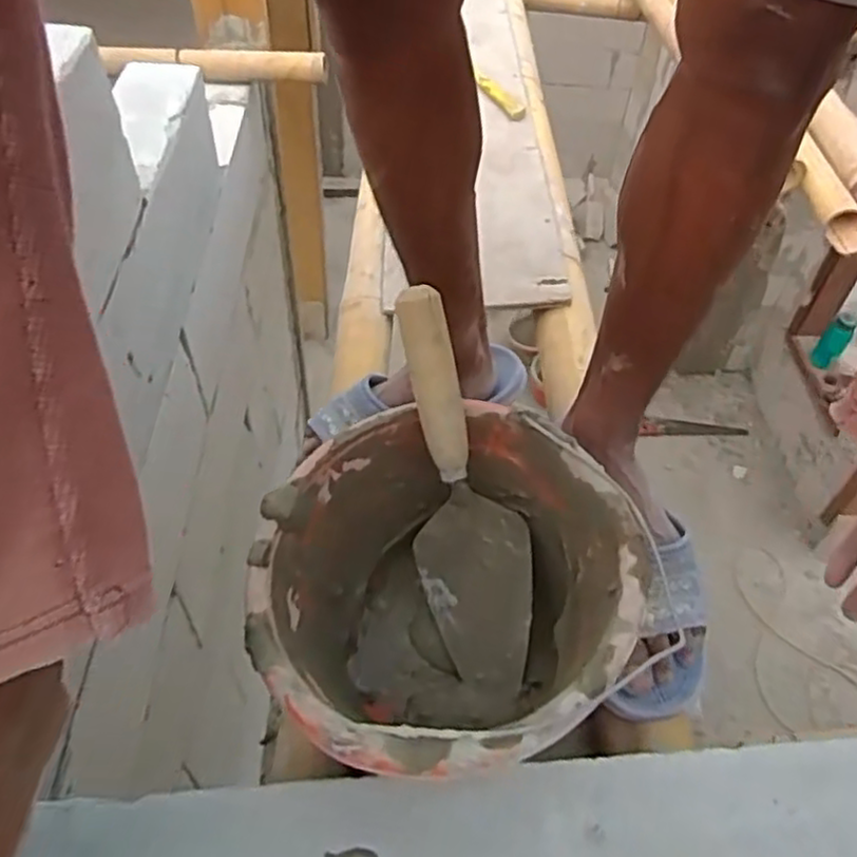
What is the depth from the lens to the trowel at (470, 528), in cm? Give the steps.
Edges: (435, 290), (465, 683)
Physical size across the line of sight ≈ 28.6 cm
Size in the image = sqrt((465 - 435)^2 + (683 - 290)^2) = 394 px
Focal length ≈ 730 px
Distance = focal length * physical size / size in the image = 730 * 28.6 / 394 = 53.0 cm
